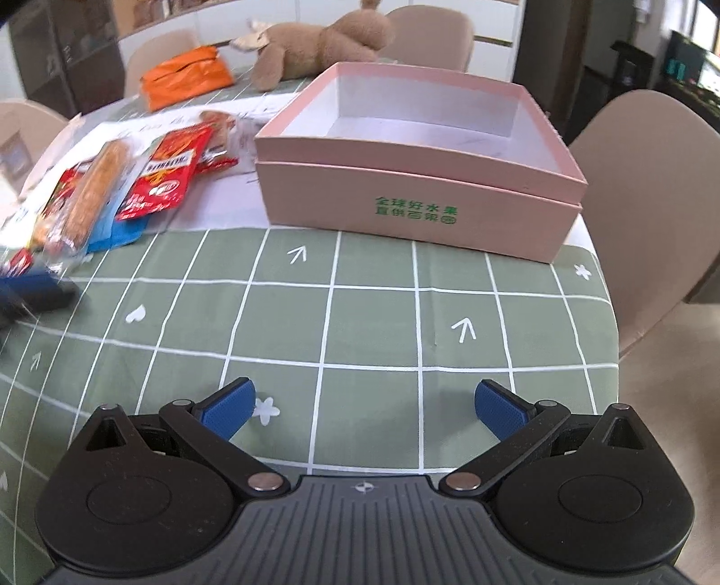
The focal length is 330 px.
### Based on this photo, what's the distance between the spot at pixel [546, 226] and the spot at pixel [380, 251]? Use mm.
105

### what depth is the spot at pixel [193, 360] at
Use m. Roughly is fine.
0.16

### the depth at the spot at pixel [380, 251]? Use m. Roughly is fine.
0.21

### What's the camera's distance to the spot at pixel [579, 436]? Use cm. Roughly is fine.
7

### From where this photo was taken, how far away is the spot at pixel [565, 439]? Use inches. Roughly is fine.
3

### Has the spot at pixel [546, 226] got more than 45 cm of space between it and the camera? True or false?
false

